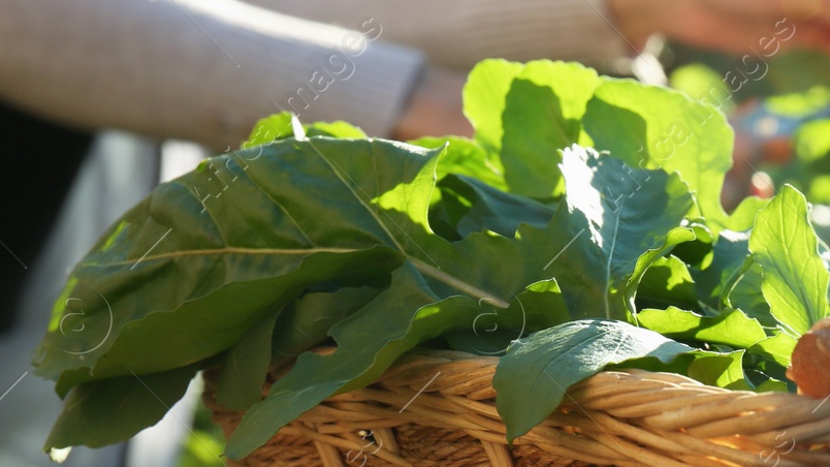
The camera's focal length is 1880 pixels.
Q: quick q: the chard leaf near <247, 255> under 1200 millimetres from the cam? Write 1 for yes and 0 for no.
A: 1
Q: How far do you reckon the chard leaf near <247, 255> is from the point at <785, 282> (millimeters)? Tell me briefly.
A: Looks like 218 millimetres.
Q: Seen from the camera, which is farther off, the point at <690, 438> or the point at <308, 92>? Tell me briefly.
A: I think the point at <308, 92>.
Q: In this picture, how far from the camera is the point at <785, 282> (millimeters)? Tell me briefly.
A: Depth: 721 millimetres.
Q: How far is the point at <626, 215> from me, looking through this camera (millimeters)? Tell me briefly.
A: I'd say 763 millimetres.
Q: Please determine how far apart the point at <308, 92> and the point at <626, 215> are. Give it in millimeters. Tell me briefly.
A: I get 413 millimetres.
